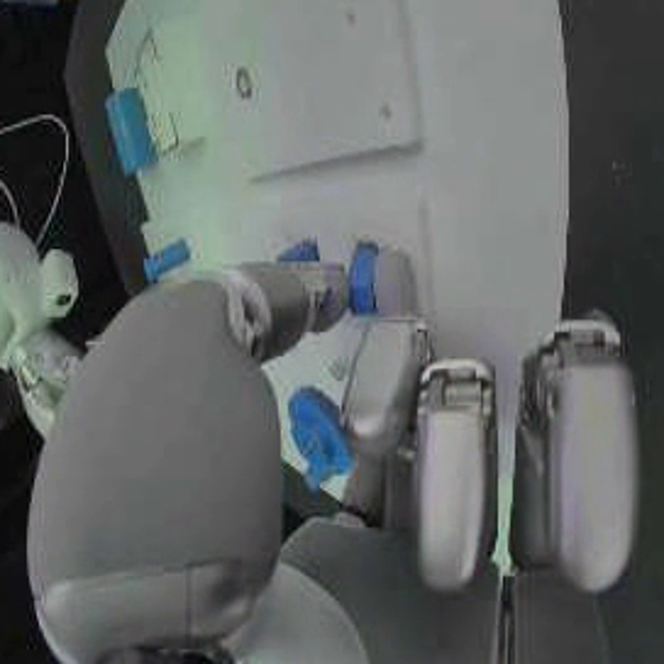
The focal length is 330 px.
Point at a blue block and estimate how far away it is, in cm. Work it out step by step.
Location: (125, 111)
Endpoints: (121, 94), (140, 169)
Span in the image = √((140 - 121)² + (169 - 94)²) = 77 px
Actual span ≈ 5.7 cm
Distance = focal length · actual span / span in the image = 330 · 5.7 / 77 = 24.4 cm
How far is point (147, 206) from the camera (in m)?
0.315
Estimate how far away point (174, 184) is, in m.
0.252
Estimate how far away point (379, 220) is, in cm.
13.1
